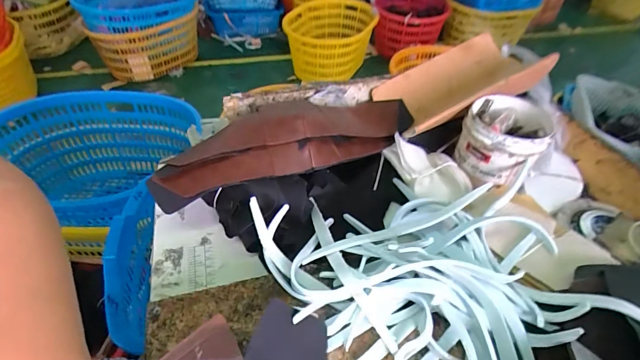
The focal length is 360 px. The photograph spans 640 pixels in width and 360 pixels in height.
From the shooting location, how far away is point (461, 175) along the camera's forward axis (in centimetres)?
43.6

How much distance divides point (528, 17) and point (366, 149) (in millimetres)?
2003

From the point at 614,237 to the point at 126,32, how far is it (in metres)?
2.167

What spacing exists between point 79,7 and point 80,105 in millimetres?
983

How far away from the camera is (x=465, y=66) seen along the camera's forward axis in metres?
0.525

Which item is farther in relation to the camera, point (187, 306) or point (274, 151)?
point (274, 151)

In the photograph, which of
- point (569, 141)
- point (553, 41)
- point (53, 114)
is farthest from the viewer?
point (553, 41)

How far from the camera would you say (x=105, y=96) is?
3.947 ft

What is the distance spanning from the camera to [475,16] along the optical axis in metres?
1.913

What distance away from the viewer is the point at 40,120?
1.204 meters

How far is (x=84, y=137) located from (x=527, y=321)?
141.5 centimetres

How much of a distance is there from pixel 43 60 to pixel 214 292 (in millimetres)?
2677

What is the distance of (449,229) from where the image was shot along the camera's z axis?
0.360 metres

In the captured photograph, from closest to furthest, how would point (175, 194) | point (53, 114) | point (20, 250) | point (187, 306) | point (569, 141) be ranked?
point (20, 250), point (187, 306), point (175, 194), point (569, 141), point (53, 114)

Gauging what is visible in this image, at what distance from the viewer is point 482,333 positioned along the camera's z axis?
0.285 metres

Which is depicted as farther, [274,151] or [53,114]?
[53,114]

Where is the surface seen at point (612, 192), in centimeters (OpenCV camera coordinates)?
(35.5, 1.5, 43.6)

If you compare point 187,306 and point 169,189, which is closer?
point 187,306

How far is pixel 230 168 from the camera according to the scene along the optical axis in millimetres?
380

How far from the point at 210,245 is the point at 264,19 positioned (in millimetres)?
2234

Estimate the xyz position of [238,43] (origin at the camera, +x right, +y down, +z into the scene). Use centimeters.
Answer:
(-52.6, -88.0, 232.5)

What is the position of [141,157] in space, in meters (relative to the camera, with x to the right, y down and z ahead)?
(-0.663, -0.082, 1.337)

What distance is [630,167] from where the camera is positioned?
414 mm
